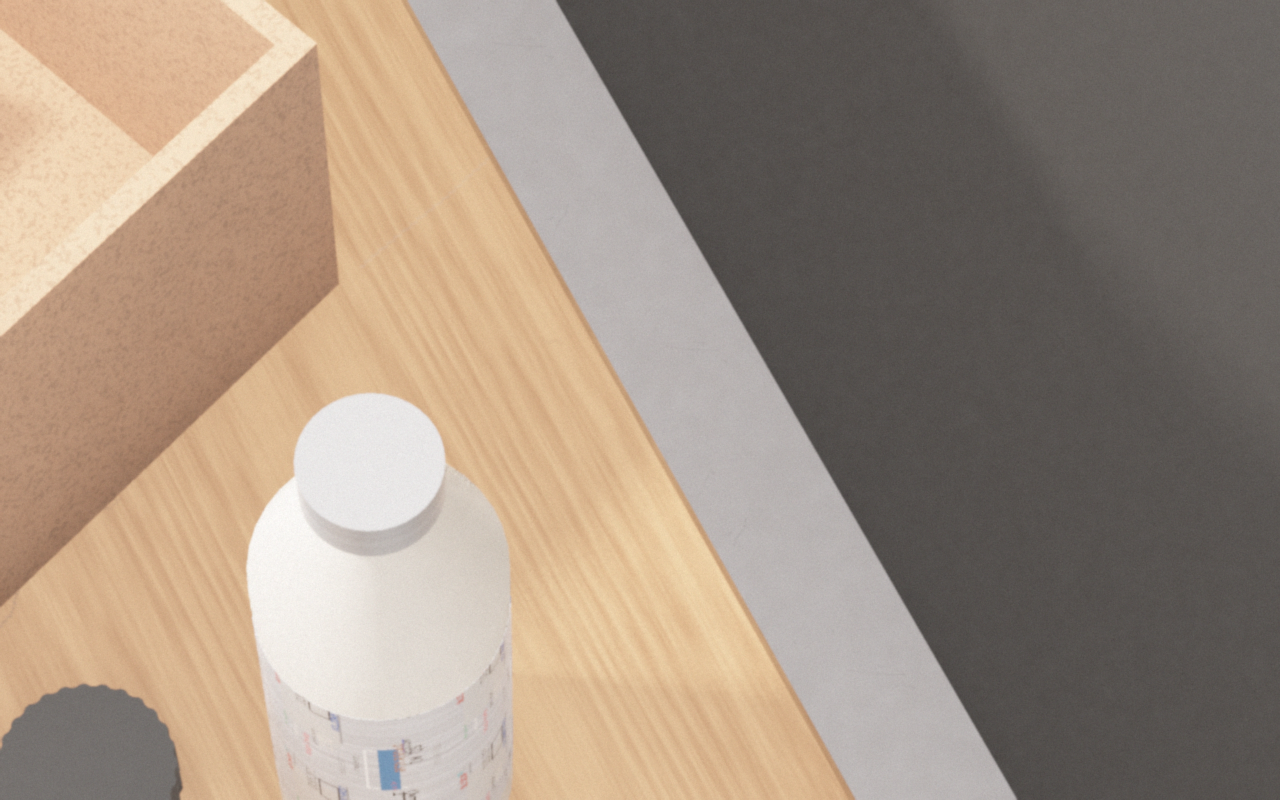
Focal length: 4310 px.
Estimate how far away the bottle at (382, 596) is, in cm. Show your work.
True size ≈ 5.4 cm
Opposite edges: (250, 599), (510, 595)
Size in pixels = √((510 − 250)² + (599 − 595)²) = 260 px
Distance = focal length × true size / size in pixels = 4310 × 5.4 / 260 = 89.5 cm
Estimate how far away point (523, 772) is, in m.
1.02
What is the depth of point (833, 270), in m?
1.62
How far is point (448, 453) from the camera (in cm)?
105.3
